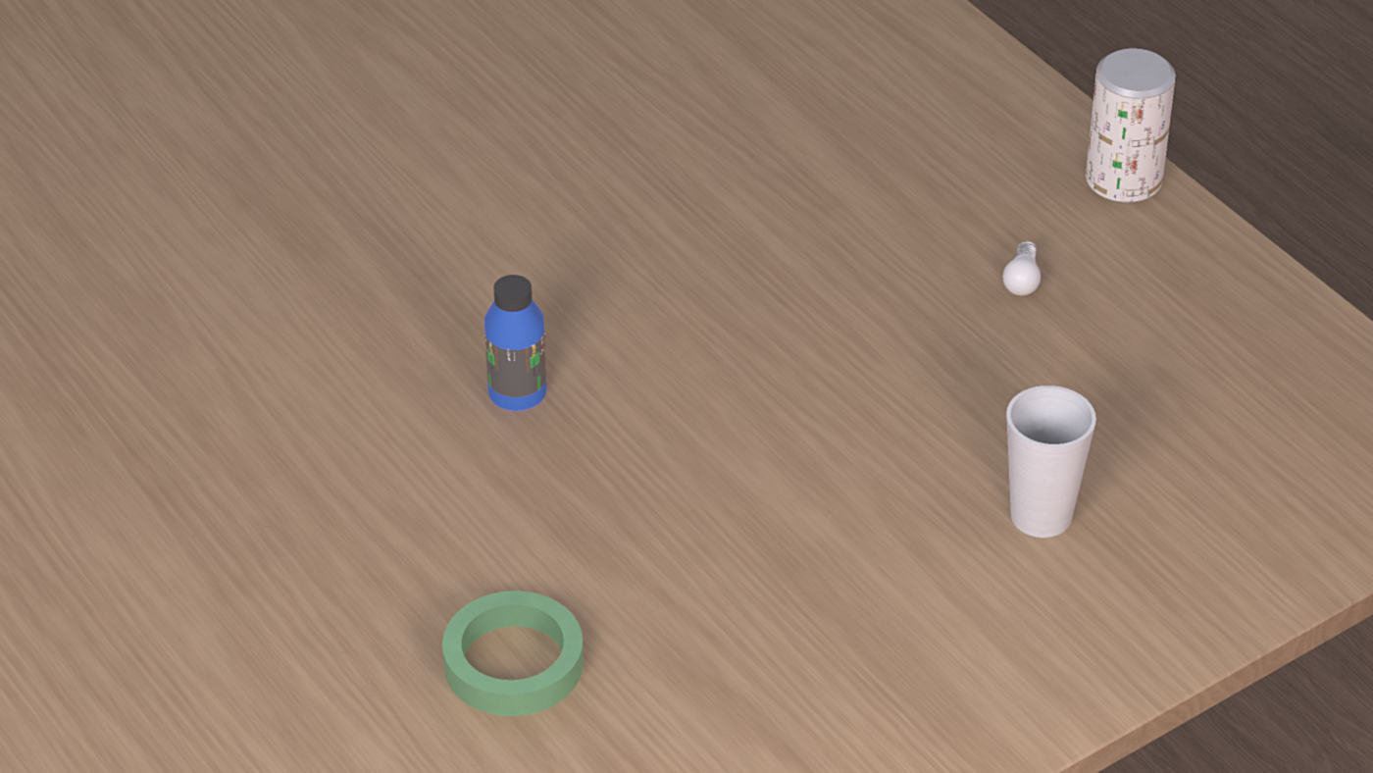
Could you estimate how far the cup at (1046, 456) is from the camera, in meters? 2.58
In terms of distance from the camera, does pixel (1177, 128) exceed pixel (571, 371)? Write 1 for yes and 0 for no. 1
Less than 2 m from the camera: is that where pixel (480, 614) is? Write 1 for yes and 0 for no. 0
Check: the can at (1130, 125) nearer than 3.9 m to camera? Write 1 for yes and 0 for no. 1
